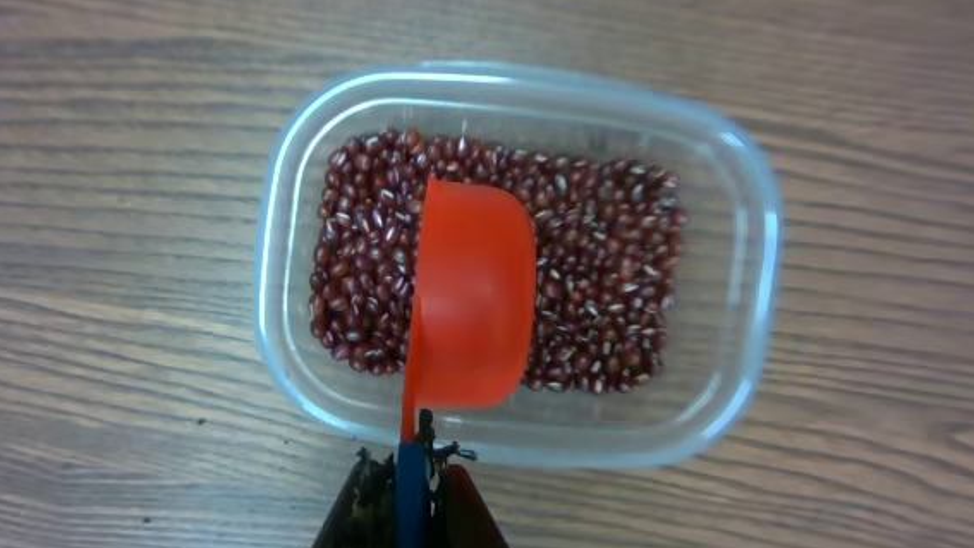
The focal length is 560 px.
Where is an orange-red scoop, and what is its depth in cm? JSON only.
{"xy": [476, 244], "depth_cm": 13.0}
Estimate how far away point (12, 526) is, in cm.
24.5
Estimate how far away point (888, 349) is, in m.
0.244
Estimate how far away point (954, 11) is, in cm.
23.7
